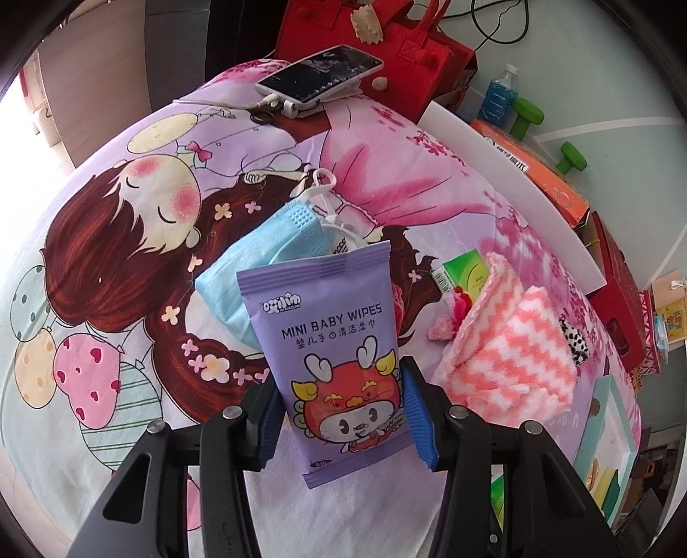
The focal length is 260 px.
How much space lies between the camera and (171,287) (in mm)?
141

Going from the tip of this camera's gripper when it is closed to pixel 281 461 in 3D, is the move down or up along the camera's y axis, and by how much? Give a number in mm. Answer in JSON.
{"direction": "down", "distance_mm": 57}

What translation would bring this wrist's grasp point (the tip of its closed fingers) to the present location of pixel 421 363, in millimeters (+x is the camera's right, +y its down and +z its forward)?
(54, 11, 37)

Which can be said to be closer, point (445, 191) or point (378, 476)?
point (378, 476)

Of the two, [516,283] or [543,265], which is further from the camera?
[543,265]

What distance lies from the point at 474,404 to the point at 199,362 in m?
0.16

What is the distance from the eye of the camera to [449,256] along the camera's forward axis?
0.21 m

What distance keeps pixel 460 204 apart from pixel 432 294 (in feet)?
0.40

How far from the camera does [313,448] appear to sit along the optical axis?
0.10 metres

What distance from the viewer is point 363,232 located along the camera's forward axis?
19.3 cm

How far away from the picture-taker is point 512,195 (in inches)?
11.90

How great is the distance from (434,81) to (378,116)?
105 mm

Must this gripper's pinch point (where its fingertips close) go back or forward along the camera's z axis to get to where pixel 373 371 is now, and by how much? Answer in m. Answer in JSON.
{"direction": "back", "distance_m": 0.027}

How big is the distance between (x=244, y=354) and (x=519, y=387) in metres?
0.17

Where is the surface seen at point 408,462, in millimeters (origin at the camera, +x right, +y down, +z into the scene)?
(41, 105, 138)

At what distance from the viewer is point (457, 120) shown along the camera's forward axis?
27.7 cm

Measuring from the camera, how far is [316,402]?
0.314 feet

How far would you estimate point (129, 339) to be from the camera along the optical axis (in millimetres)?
120

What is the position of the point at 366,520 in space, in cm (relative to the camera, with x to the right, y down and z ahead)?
(1.5, 13.8, 11.8)

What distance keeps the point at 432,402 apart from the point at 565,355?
0.14m

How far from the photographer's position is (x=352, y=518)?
0.383ft

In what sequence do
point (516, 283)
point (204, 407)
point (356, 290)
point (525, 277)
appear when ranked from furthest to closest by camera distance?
point (525, 277) > point (516, 283) > point (204, 407) > point (356, 290)

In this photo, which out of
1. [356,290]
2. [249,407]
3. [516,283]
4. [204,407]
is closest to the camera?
[249,407]

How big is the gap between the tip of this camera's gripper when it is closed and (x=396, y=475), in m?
0.08

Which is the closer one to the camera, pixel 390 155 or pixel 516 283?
pixel 516 283

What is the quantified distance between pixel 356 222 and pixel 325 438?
5.93 inches

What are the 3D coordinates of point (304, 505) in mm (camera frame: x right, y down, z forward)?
(-22, 121, 115)
